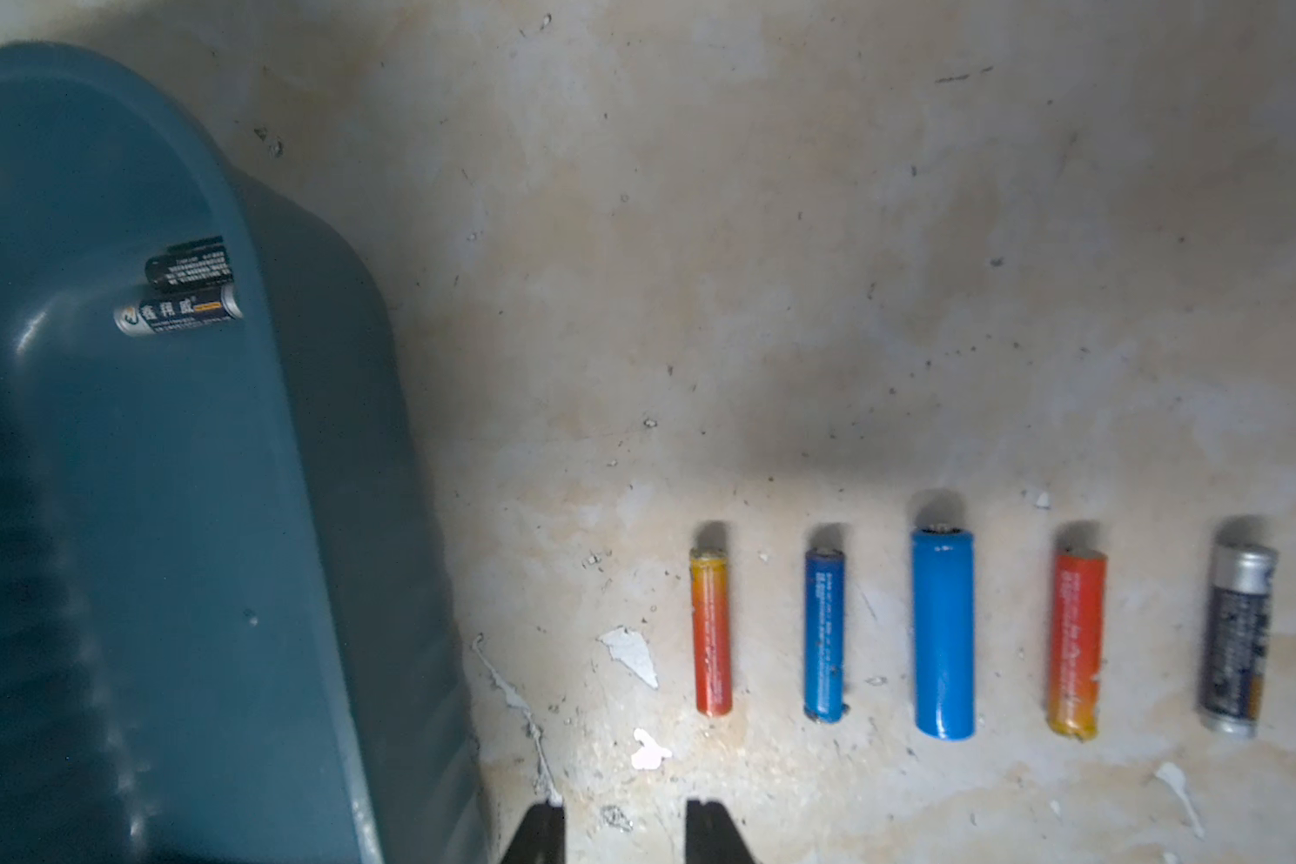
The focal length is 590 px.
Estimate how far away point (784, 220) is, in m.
0.15
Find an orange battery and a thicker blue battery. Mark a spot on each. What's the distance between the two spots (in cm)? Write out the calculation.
Orange battery: pixel (1077, 571), depth: about 14.0 cm
Thicker blue battery: pixel (943, 549), depth: about 14.1 cm
Offset across the image: about 3.1 cm
Depth offset = 14.1 - 14.0 = 0.1 cm
Total distance = sqrt(offset across the image^2 + depth offset^2) = sqrt(3.1^2 + 0.1^2) = 3.1 cm
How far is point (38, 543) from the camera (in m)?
0.20
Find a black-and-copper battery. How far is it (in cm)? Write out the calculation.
Location: (1239, 578)
Opposite edges: (1226, 733), (1246, 545)
Apparent size = sqrt((1246 - 1226)^2 + (733 - 545)^2) = 189 px
Physical size: about 4.2 cm
Depth = focal length * physical size / apparent size = 590 * 4.2 / 189 = 13.1 cm
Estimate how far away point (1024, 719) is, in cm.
15.4
